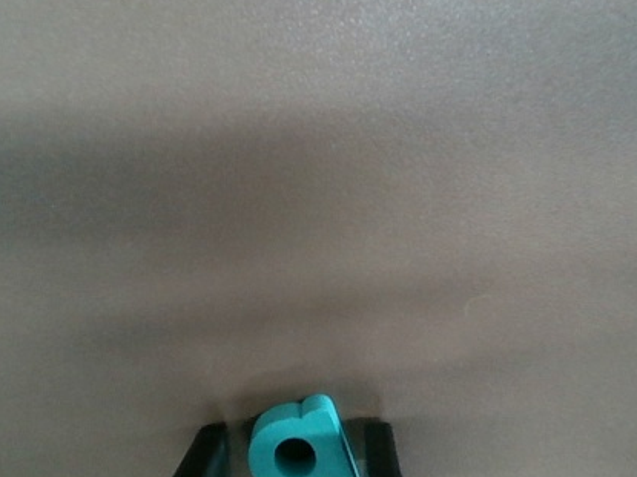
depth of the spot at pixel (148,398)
15.2cm
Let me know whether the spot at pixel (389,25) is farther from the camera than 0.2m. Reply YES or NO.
NO
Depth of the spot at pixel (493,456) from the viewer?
16.2cm
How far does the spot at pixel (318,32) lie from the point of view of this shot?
12.8cm
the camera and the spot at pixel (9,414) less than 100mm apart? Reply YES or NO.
NO
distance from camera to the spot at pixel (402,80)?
13.2cm
